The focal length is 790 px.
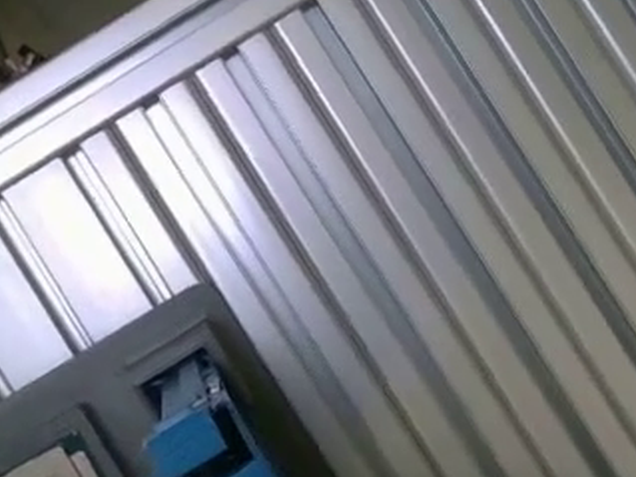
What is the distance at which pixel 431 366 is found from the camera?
34.1cm

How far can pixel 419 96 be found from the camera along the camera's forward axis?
1.133 feet

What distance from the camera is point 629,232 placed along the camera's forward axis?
356mm

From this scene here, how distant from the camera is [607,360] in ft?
1.156

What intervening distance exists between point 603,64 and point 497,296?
109 mm

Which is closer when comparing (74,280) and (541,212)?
(74,280)

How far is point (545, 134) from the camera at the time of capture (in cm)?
35.2

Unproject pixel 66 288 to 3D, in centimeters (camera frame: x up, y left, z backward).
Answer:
(-2.1, 10.5, -31.8)

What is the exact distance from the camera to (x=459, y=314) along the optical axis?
1.126 feet

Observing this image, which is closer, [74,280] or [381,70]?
[74,280]

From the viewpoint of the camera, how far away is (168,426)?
0.172 meters

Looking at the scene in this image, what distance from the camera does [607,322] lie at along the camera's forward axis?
0.353m

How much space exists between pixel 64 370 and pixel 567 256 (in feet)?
0.710

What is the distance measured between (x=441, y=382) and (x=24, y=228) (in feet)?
0.613

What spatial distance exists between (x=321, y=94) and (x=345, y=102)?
1.1 cm

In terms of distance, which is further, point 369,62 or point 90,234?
point 369,62

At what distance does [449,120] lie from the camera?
0.346 m

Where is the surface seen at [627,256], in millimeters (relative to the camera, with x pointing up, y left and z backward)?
(-7, -129, -355)

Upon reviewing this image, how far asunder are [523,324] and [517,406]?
0.112 ft

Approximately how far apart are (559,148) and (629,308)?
0.240 feet

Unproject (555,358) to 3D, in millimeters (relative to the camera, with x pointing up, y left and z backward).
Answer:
(-50, -98, -349)
